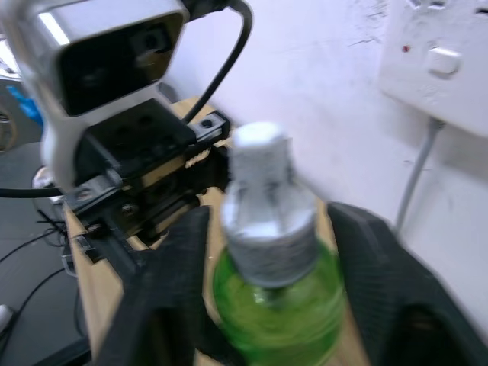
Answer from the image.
How much is the width of the white cap? Tell me briefly. -> Best guess: 2.9 cm.
how far away is the green liquid bottle from the camera in this shot
Answer in a sentence. -> I'd say 9.7 cm.
